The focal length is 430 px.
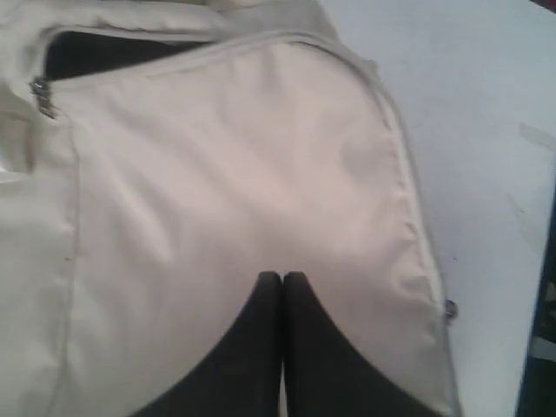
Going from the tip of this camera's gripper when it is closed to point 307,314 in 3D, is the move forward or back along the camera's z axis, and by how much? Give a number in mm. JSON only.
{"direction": "back", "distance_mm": 28}

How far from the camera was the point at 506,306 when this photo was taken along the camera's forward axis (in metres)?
0.391

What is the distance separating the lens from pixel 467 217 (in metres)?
0.419

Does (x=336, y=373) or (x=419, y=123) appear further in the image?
(x=419, y=123)

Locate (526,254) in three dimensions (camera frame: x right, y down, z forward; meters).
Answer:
(0.240, 0.062, 0.414)

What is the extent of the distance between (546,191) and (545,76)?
15.2cm

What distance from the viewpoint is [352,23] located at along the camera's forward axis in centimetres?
48.8

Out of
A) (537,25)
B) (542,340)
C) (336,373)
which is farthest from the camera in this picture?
(537,25)

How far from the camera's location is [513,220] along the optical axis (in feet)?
1.398

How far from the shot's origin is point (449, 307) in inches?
14.82

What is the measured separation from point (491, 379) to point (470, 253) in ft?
0.354

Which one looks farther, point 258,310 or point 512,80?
point 512,80

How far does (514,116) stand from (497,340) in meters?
0.245

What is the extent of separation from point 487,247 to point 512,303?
54mm

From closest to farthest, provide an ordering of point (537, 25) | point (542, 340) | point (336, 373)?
point (336, 373) < point (542, 340) < point (537, 25)

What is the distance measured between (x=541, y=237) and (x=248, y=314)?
0.426m

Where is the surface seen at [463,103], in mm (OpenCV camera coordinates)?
(205, -93, 471)

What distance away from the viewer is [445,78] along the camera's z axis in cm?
48.0

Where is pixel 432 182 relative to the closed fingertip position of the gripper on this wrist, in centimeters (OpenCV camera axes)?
(15.4, -3.9, 30.8)

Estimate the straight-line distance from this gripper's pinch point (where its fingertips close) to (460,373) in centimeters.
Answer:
30.9

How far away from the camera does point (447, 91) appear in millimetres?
474

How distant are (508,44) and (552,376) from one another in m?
0.367

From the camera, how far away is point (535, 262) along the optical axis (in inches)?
16.24

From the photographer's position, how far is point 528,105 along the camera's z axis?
1.595 ft

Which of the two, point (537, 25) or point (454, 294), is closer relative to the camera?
point (454, 294)

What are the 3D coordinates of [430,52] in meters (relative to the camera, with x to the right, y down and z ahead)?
(0.175, -0.156, 0.491)

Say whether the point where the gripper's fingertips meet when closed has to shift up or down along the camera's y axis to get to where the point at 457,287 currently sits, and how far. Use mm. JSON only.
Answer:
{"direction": "down", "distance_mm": 57}
